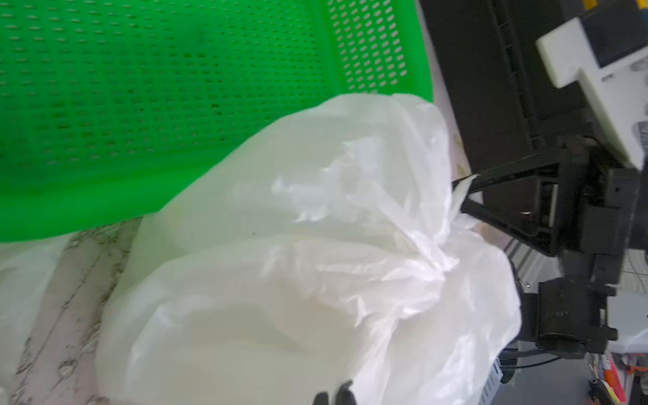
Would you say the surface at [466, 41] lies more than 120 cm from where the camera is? No.
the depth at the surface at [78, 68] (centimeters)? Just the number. 24.4
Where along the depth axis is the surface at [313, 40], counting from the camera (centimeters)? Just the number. 37.9
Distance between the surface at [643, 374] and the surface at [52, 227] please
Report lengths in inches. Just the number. 58.0
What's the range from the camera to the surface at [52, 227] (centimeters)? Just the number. 15.1
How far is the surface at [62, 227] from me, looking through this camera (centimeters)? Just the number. 15.3
